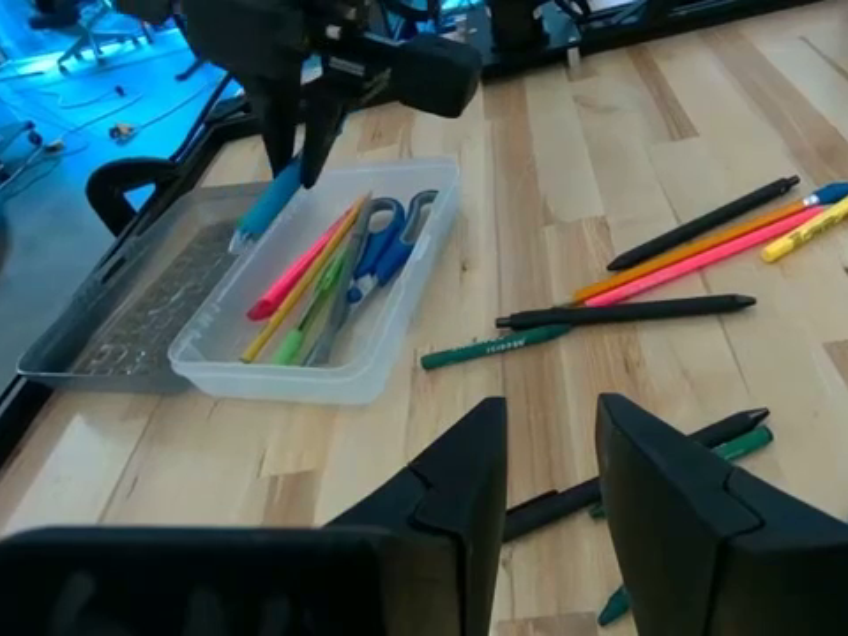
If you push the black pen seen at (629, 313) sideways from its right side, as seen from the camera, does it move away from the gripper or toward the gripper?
toward the gripper
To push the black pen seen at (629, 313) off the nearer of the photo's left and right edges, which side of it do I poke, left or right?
left
